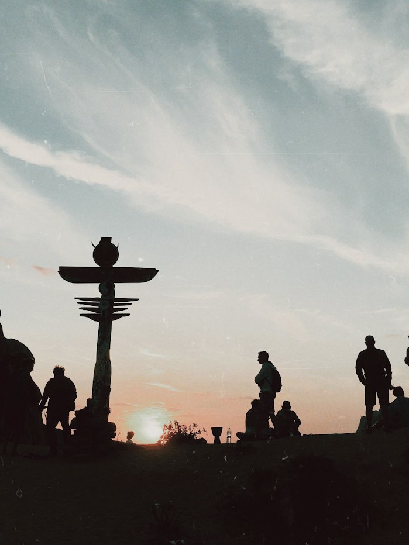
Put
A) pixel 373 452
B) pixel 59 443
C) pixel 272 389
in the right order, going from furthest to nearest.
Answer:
pixel 59 443 > pixel 272 389 > pixel 373 452

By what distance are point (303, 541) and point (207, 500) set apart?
6.81 feet

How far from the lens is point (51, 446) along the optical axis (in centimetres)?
1358

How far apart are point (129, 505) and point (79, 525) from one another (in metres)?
1.03

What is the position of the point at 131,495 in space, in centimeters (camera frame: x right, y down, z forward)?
(-139, 426, 1055)

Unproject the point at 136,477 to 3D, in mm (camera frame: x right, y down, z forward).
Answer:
(-1436, 4286, 11512)

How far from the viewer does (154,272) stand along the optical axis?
51.7ft

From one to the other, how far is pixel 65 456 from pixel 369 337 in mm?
7978

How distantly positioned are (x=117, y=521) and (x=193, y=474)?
2.18 m

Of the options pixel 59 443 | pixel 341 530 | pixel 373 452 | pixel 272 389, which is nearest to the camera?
pixel 341 530

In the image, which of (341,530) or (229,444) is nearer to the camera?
(341,530)

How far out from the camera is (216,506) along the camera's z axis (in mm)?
9583

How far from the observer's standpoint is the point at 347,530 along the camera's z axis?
27.8 ft

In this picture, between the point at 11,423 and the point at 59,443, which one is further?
the point at 59,443

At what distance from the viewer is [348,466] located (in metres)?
9.88

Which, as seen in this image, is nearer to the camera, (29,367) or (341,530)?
(341,530)

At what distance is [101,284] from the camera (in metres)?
15.6

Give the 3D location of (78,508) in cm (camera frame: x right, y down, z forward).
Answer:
(-231, 432, 1013)

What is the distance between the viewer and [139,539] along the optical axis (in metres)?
8.64

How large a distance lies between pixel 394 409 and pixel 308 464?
12.5ft

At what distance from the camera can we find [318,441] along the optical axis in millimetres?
11654

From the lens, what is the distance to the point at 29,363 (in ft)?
44.1

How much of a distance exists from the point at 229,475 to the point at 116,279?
7064 mm
